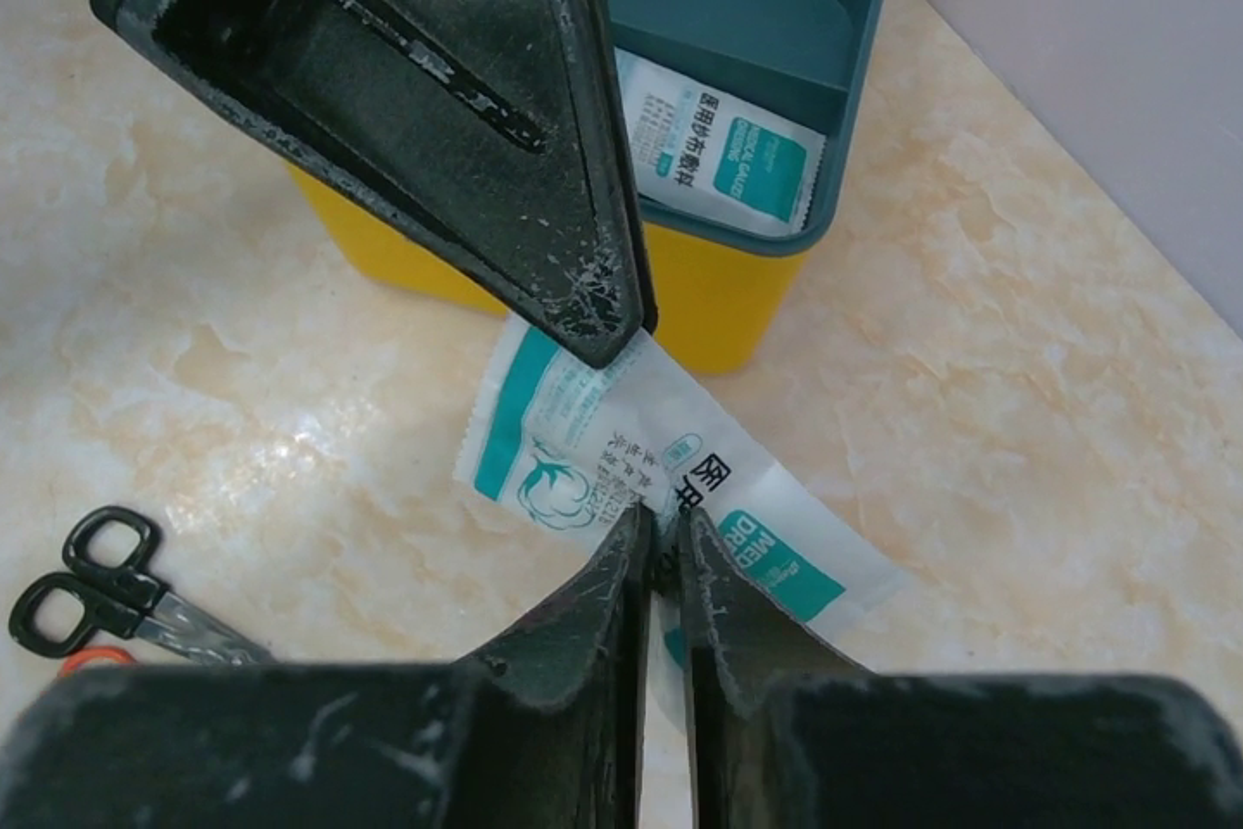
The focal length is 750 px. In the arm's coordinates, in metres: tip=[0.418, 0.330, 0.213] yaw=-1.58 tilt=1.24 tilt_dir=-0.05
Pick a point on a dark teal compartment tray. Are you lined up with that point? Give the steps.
Dark teal compartment tray: at (774, 50)
Where the gripper would land if lowered straight down: (666, 522)
Offset right in the picture ~ 0.051 m
Offset up in the picture ~ 0.217 m
Picture right, in the arm's axes = (cos(yaw), sin(yaw)) = (cos(-1.58), sin(-1.58)) = (-0.009, -1.000)
Picture up, in the arm's axes = (-sin(yaw), cos(yaw)) = (1.000, -0.009)
Move = offset right * picture right + offset up * picture up = 0.051 * (-0.009, -1.000) + 0.217 * (1.000, -0.009) = (0.217, -0.053) m
Target = tip + move = (0.418, 0.330) + (0.217, -0.053) = (0.635, 0.277) m
Distance to move = sqrt(0.217**2 + (-0.053)**2) = 0.223 m
Lined up (within 0.02 m)? 0.223 >= 0.02, so no
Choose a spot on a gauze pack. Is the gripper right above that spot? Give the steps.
Gauze pack: at (591, 441)
Where the gripper would land if lowered straight down: (666, 522)
Offset right in the picture ~ -0.015 m
Offset up in the picture ~ 0.014 m
Picture right, in the arm's axes = (cos(yaw), sin(yaw)) = (cos(-1.58), sin(-1.58)) = (-0.009, -1.000)
Picture up, in the arm's axes = (-sin(yaw), cos(yaw)) = (1.000, -0.009)
Move = offset right * picture right + offset up * picture up = -0.015 * (-0.009, -1.000) + 0.014 * (1.000, -0.009) = (0.014, 0.015) m
Target = tip + move = (0.418, 0.330) + (0.014, 0.015) = (0.432, 0.345) m
Distance to move = sqrt(0.014**2 + 0.015**2) = 0.021 m
Lined up (within 0.02 m)? 0.021 >= 0.02, so no
